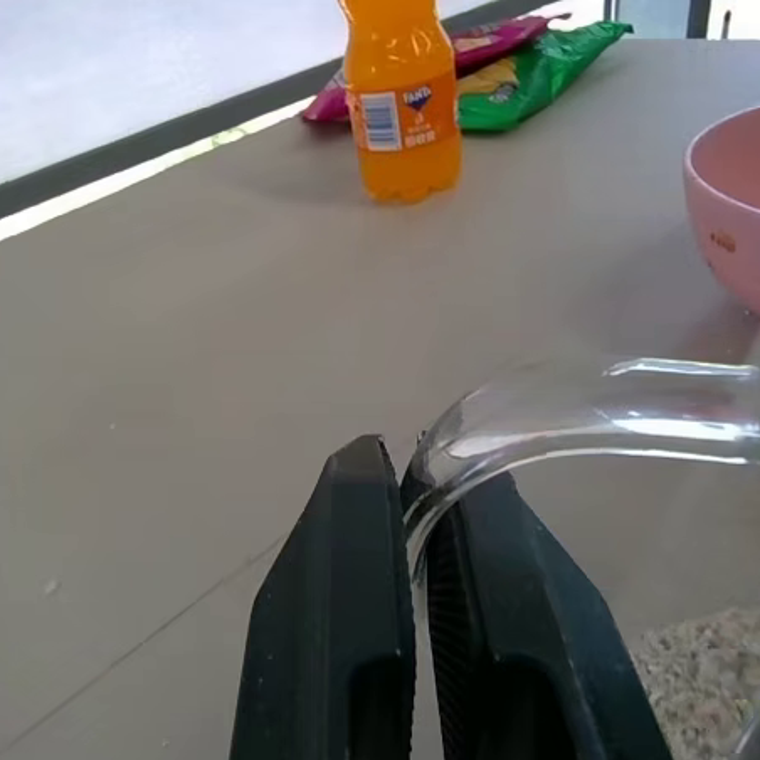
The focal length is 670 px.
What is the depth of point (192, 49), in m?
0.646
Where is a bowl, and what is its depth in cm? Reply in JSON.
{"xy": [755, 242], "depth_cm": 18.9}
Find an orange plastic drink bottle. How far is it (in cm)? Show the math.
Pixel: (401, 58)
Opposite edges: (349, 103), (454, 94)
Size in the image = √((454 - 349)² + (103 - 94)²) = 105 px
True size ≈ 5.7 cm
Depth = focal length × true size / size in the image = 670 × 5.7 / 105 = 36.4 cm
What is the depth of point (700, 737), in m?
0.130
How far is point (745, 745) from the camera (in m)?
0.127
